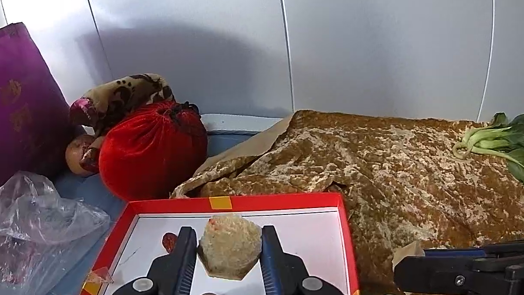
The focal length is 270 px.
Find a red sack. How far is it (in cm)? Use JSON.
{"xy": [154, 150], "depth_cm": 34.1}
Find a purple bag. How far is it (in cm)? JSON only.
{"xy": [1, 107], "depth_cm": 30.3}
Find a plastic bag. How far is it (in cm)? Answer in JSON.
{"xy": [16, 245], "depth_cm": 26.6}
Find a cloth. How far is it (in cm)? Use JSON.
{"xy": [396, 173], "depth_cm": 31.7}
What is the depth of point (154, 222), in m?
0.323
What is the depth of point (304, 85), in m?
0.432
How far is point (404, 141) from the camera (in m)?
0.361
